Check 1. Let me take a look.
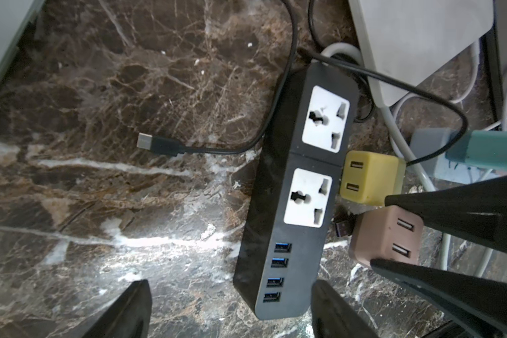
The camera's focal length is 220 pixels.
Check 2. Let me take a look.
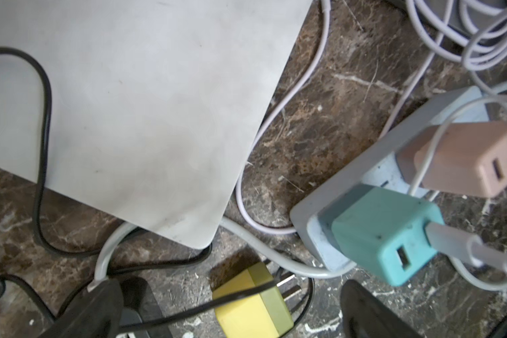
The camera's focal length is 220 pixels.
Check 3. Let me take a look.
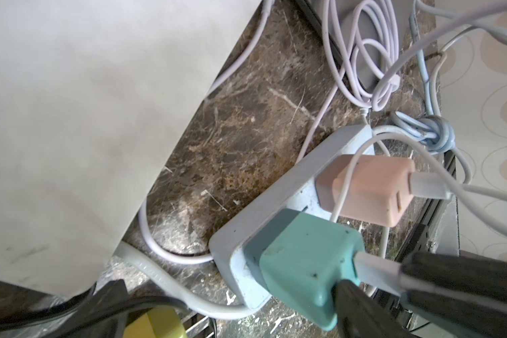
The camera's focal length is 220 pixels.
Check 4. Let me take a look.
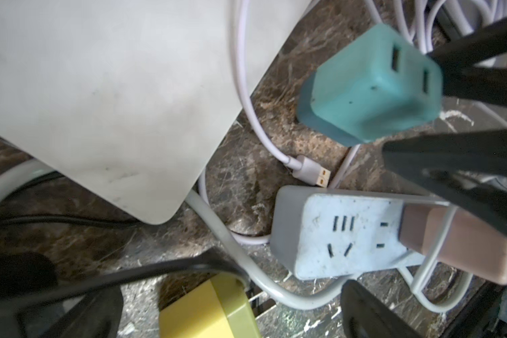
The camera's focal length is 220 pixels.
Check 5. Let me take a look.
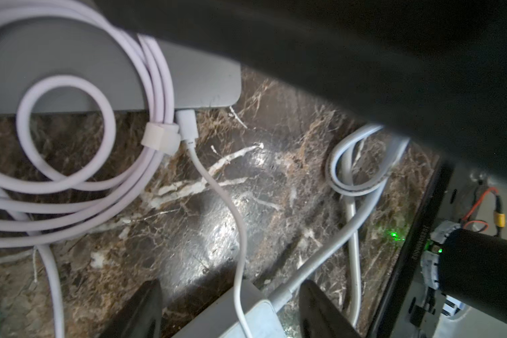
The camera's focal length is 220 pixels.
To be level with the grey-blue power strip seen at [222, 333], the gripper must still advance 0.009 m.
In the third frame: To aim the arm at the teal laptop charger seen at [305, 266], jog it 0.034 m right and 0.006 m up.
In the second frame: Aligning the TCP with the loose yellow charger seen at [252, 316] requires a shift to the right.
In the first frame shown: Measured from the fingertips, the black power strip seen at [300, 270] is 0.076 m away.
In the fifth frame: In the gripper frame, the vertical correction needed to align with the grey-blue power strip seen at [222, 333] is 0.045 m down.
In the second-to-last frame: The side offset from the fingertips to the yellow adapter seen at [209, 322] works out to 0.009 m left.
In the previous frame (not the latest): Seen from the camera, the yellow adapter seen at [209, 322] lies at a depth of 0.105 m.
